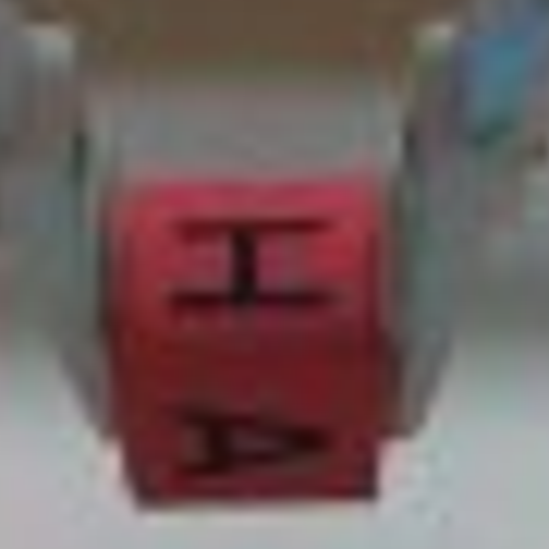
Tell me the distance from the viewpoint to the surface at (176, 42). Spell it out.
Nine inches.
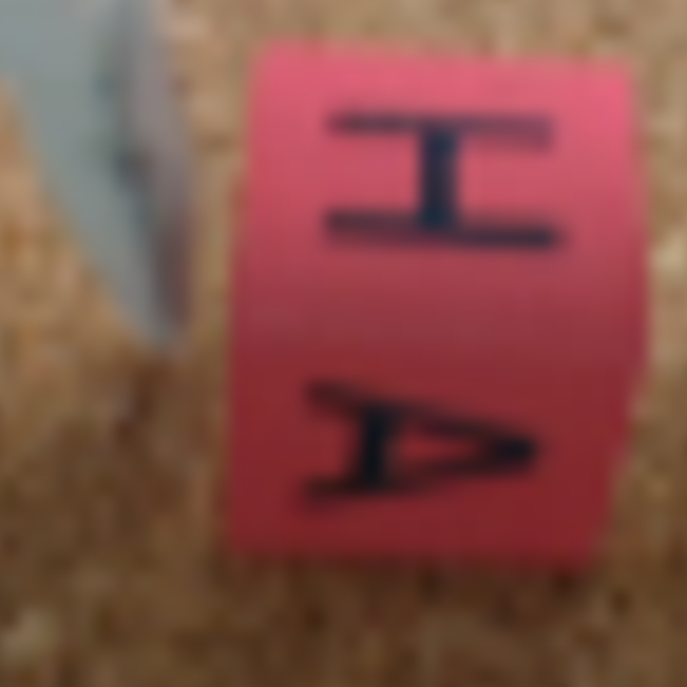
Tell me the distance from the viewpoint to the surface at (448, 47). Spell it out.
Ten inches.
